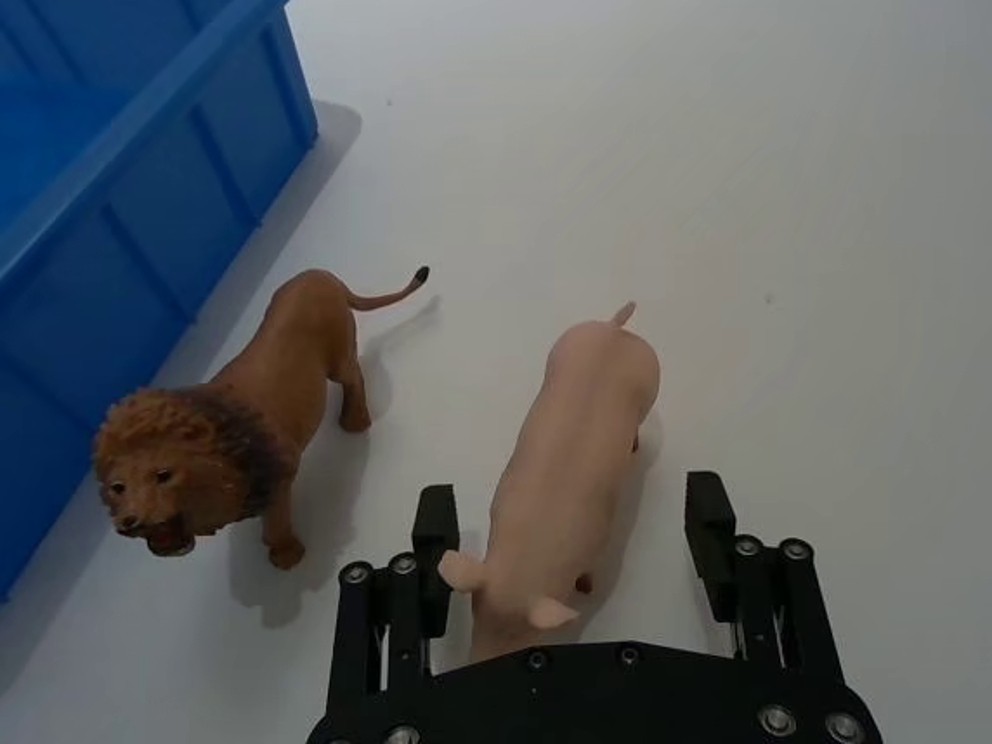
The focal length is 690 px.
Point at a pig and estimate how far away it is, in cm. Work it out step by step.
Location: (566, 432)
Edge pixels: (510, 460), (618, 515)
Size in the image = √((618 − 510)² + (515 − 460)²) = 121 px
Physical size ≈ 2.9 cm
Distance from the camera = focal length × physical size ÷ size in the image = 690 × 2.9 ÷ 121 = 16.5 cm
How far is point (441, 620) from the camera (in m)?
0.14
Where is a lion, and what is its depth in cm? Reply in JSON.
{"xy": [234, 425], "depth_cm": 14.2}
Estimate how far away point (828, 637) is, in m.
0.13
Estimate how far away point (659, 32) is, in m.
0.34
